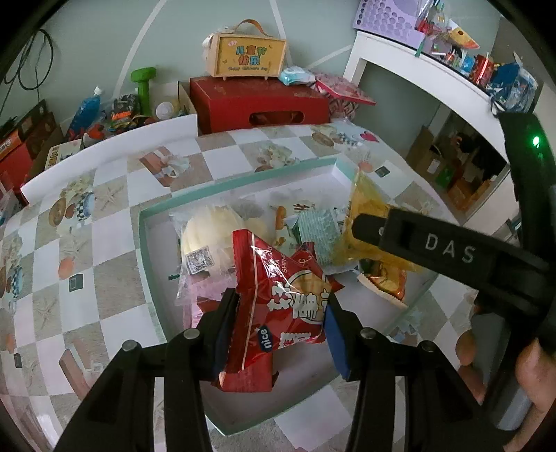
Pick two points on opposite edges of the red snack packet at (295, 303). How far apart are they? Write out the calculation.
Actual size ≈ 4.3 cm
Opposite edges: (239, 301), (326, 305)
Size in pixels = √((326 - 239)² + (305 - 301)²) = 87 px
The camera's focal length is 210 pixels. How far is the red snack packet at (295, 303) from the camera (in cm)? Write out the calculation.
Depth = focal length × actual size / size in pixels = 210 × 4.3 / 87 = 10.4 cm
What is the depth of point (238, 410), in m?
0.14
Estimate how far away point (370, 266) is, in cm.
19.9
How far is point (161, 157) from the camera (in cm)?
28.0
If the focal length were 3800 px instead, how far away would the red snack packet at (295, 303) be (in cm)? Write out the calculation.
Depth = focal length × actual size / size in pixels = 3800 × 4.3 / 87 = 187.8 cm
